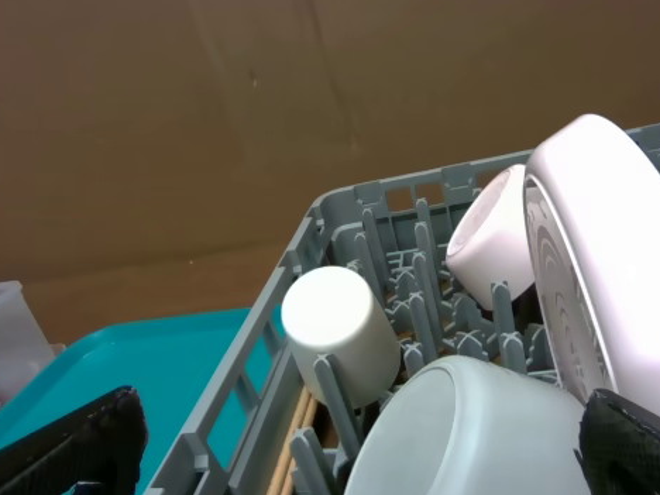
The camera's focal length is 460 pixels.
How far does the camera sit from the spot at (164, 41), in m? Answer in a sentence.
The z-distance from the camera to the spot at (164, 41) is 0.589 metres.
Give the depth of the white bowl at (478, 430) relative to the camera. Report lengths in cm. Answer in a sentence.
Measured from the camera, the white bowl at (478, 430) is 15.3 centimetres away.
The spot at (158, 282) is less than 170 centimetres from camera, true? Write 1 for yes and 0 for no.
1
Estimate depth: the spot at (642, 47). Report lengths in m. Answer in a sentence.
The camera is separated from the spot at (642, 47) by 0.463 metres.
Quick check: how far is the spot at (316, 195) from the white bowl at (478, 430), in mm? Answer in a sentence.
The vector from the spot at (316, 195) to the white bowl at (478, 430) has a length of 512 millimetres.
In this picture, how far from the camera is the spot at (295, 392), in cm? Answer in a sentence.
The spot at (295, 392) is at a depth of 32.7 centimetres.
